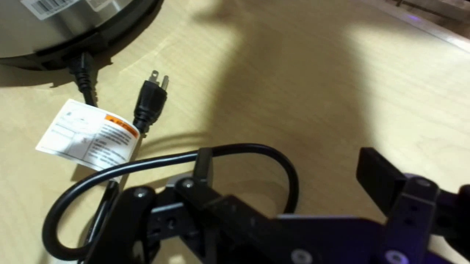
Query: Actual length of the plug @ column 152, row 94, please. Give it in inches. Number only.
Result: 1.9
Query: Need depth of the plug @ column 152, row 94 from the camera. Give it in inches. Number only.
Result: 8.6
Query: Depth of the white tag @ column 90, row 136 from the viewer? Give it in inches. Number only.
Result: 8.1
